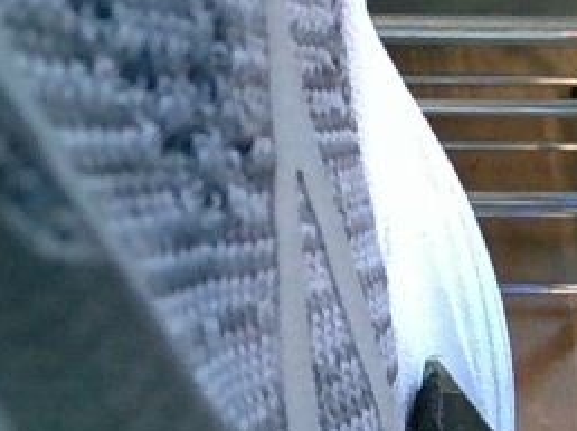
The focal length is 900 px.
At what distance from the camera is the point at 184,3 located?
0.214ft

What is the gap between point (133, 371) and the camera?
0.056 m

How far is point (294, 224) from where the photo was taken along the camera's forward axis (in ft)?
0.236

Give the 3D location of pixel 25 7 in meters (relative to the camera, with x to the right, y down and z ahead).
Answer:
(-0.016, -0.012, 0.053)

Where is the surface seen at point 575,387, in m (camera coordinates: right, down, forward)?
(0.203, 0.121, 0.633)

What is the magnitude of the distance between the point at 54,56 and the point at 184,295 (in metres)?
0.019

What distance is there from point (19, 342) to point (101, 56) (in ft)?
0.064

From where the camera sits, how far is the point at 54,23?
55 mm

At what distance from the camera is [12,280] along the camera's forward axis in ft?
0.166

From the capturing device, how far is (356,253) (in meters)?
0.080

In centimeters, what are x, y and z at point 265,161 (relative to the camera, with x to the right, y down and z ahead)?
(-0.2, -0.4, 7.0)

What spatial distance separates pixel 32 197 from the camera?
52 mm

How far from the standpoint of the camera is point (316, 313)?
7.2 centimetres

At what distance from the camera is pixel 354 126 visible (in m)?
0.085
